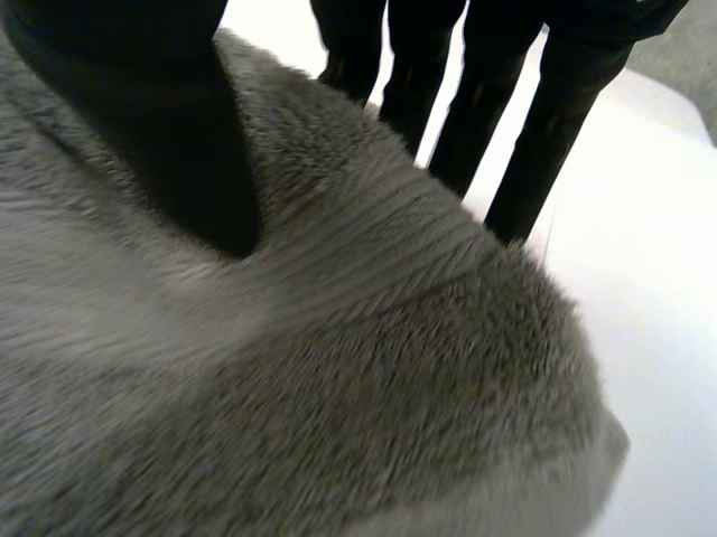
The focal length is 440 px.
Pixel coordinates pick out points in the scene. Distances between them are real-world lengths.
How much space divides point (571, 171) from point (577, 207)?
0.123ft

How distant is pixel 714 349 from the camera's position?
0.623 ft

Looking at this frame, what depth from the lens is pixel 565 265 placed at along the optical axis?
20.0 centimetres

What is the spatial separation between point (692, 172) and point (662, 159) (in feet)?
0.087

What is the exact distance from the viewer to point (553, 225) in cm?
21.9

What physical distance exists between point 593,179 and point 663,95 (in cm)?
30.0

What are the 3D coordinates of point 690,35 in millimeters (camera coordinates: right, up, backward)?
(366, 250, -477)

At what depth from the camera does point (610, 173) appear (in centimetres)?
27.8

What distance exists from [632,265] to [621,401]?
8.8 cm

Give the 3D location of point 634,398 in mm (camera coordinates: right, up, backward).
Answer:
(101, -48, -158)

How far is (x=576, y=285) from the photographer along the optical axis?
192mm

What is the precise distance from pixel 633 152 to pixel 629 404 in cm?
23.0

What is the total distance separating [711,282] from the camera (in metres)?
0.229

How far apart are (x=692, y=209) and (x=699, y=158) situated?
0.111m

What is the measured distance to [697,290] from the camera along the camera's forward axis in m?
0.220

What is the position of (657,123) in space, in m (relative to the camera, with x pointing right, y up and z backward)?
(0.265, 0.124, -0.383)

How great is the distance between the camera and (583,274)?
199 millimetres

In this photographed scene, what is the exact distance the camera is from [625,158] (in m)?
0.303
